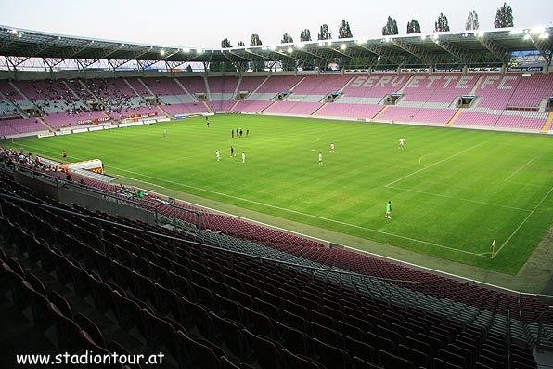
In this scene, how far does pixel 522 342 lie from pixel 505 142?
4539cm

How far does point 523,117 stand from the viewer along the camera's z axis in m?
58.7

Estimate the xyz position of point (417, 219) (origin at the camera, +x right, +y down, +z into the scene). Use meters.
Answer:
(8.51, 2.12, 24.13)

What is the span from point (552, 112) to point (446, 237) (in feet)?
161

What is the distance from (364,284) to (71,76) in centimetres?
8247

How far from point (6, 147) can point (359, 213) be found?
45.7 metres

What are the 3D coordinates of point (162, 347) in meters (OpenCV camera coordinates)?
(-1.52, 2.17, 5.37)

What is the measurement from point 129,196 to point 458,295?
16283 mm

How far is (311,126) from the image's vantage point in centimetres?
6462

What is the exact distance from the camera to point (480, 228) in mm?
22673

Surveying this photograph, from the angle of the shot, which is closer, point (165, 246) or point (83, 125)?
point (165, 246)

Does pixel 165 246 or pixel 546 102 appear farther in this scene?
pixel 546 102

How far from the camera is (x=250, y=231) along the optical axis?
807 inches

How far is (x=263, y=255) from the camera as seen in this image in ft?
50.3

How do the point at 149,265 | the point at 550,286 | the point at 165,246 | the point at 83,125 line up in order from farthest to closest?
the point at 83,125 > the point at 550,286 > the point at 165,246 > the point at 149,265

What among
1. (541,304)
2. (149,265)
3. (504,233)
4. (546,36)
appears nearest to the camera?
(149,265)

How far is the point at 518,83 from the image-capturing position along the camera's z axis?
66.4 m

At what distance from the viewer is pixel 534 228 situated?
74.4 feet

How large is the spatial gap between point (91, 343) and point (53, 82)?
85.1 m

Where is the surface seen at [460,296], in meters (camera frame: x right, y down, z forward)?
(6.22, 3.76, 13.54)

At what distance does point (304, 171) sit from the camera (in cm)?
3546

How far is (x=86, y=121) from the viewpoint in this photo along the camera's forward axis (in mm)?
68779

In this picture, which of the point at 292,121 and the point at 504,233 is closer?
the point at 504,233
